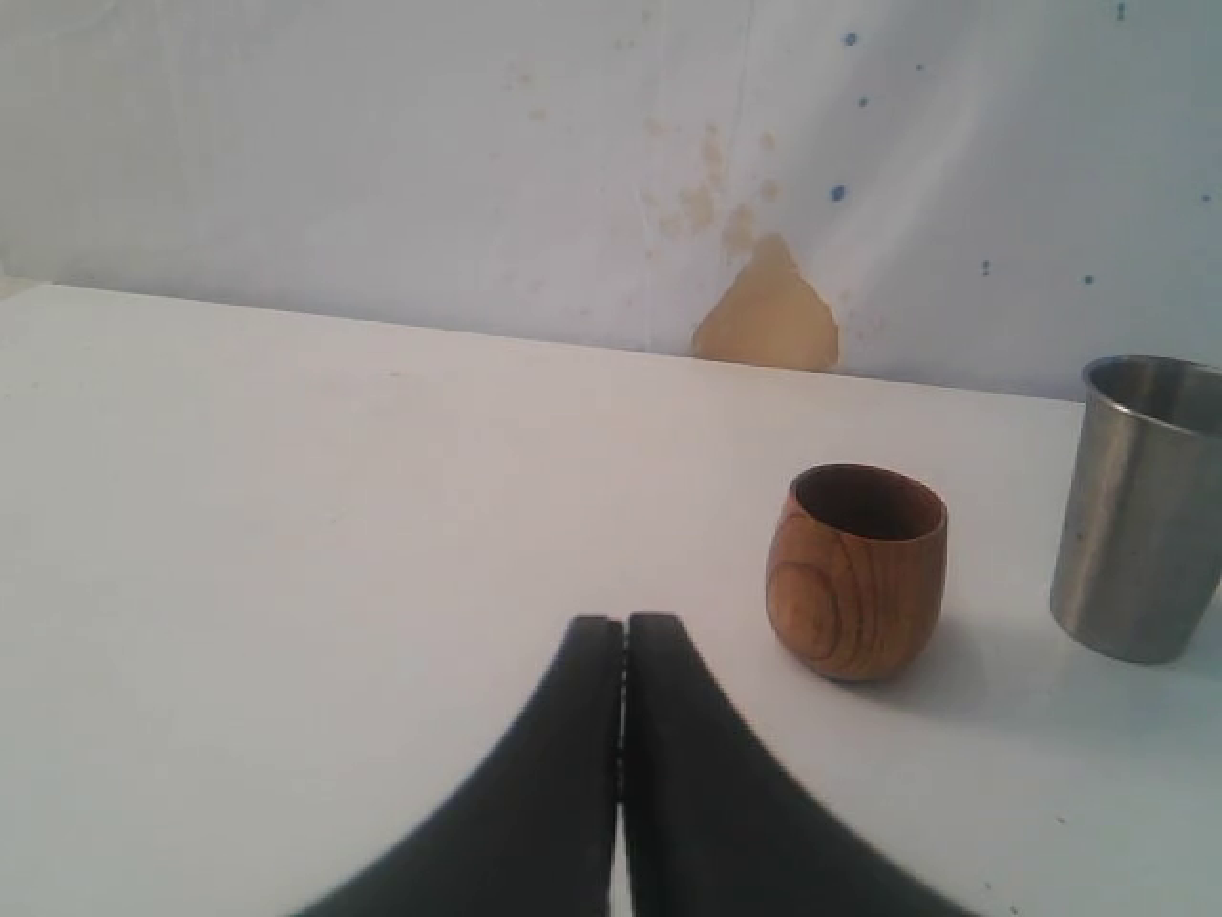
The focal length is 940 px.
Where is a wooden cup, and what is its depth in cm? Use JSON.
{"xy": [860, 543], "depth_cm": 30.4}
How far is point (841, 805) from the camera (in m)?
0.288
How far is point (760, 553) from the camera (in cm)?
41.5
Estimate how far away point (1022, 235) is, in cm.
55.4
